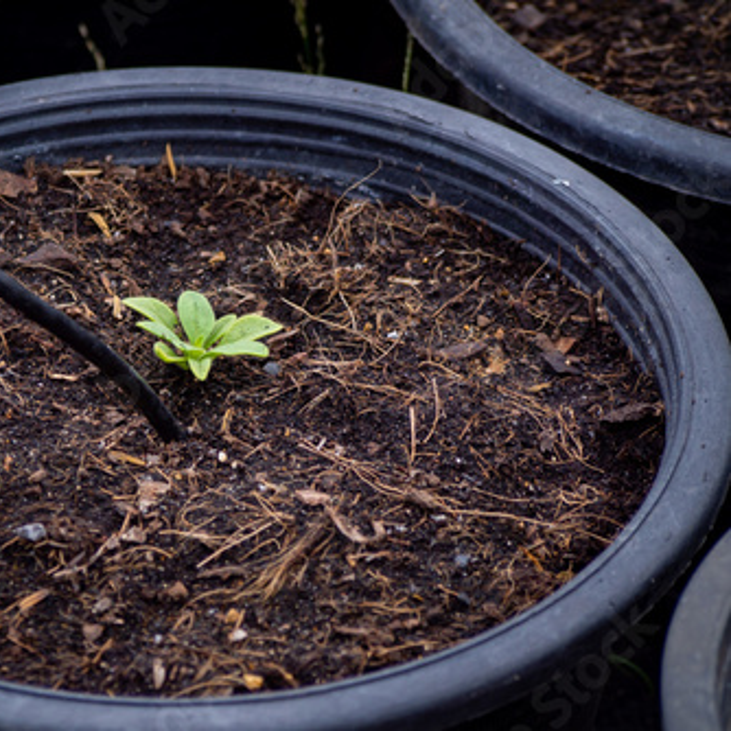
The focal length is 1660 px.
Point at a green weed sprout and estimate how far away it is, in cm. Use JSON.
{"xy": [200, 331], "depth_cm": 61.2}
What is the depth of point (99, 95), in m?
0.673
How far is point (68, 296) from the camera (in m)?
0.648
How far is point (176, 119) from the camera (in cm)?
68.0
